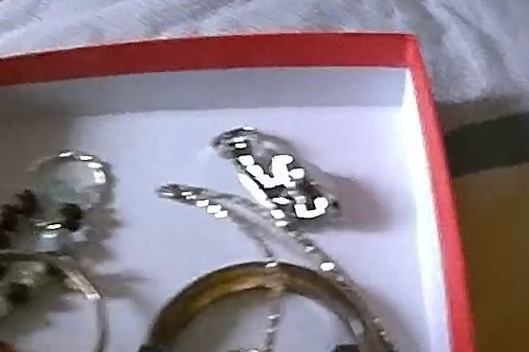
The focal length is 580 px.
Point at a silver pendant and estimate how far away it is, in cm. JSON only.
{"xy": [270, 172], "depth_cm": 22.3}
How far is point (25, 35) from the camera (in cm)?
31.1
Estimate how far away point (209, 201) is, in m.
0.222
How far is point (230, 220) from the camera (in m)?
0.215
